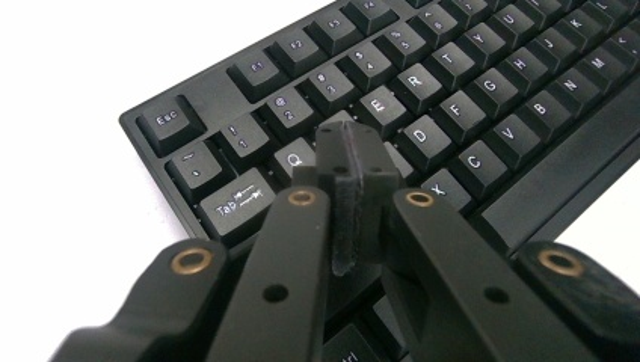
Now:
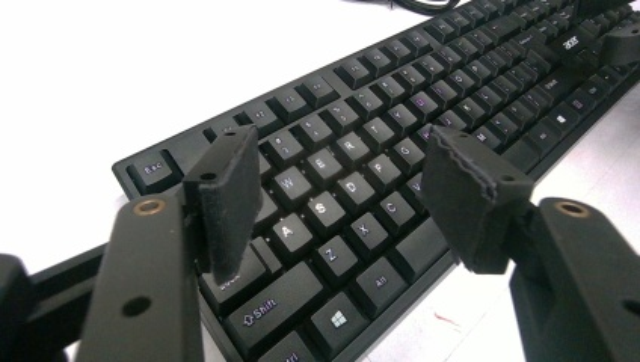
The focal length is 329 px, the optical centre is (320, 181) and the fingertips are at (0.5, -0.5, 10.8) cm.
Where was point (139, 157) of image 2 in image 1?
[150, 106]
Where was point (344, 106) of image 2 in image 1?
[406, 29]
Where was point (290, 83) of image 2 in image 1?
[332, 4]
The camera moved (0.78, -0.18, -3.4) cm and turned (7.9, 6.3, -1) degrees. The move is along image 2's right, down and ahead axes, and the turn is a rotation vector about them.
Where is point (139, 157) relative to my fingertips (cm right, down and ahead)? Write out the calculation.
In image 1: (150, 106)
Lens distortion: small
With the camera's turn undone = (150, 106) rotated by (-7.9, -6.3, 1) degrees = (107, 146)
Shift in x = 107 - 139 = -32 px
Pixels from centre = 107 - 320 = -213 px
Depth = (focal length × move right - pixels from centre × move ahead) / shift = (329 × 0.78 - (-213) × (-3.4)) / (-32) = (256.62 - 724.2) / (-32) = -467.58 / (-32) = 14.6 cm
Right of the camera = (x - centre x) × depth / focal length = (139 - 320) × 14.6 / 329 = -8.0 cm
Down from the camera = (y - centre y) × depth / focal length = (157 - 181) × 14.6 / 329 = -1.1 cm
Offset = (right, down, depth) - fingertips = (-8.0, -1.1, 14.6) - (0.5, -0.5, 10.8) = (-8.5, -0.6, 3.8) cm
Between the fingers? no
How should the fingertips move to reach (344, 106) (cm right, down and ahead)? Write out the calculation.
In image 1: (406, 29)
Lens distortion: small
With the camera's turn undone = (406, 29) rotated by (-7.9, -6.3, 1) degrees = (367, 85)
Shift in x = 367 - 344 = 23 px
Pixels from centre = 367 - 320 = 47 px
Depth = (focal length × move right - pixels from centre × move ahead) / shift = (329 × 0.78 - 47 × (-3.4)) / 23 = (256.62 - (-159.8)) / 23 = 416.42 / 23 = 18.1 cm
Right of the camera = (x - centre x) × depth / focal length = (344 - 320) × 18.1 / 329 = 1.3 cm
Down from the camera = (y - centre y) × depth / focal length = (106 - 181) × 18.1 / 329 = -4.1 cm
Offset = (right, down, depth) - fingertips = (1.3, -4.1, 18.1) - (0.5, -0.5, 10.8) = (0.8, -3.6, 7.3) cm
Between the fingers? no
